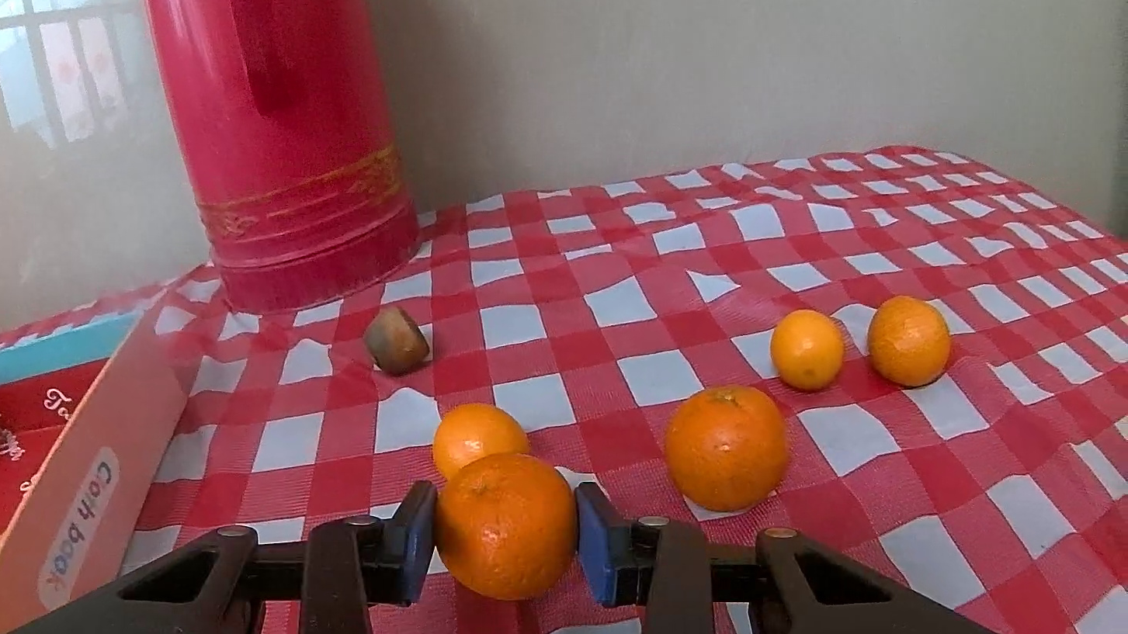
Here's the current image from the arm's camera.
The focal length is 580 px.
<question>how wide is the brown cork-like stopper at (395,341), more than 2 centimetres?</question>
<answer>Yes</answer>
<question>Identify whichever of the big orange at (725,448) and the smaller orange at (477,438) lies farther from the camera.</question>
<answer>The smaller orange</answer>
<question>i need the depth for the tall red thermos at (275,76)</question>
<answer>Approx. 27.0 centimetres</answer>
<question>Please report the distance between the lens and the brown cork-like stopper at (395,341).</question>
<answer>Approx. 26.1 centimetres</answer>
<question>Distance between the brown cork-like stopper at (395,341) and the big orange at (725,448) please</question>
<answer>Approx. 15.5 centimetres</answer>
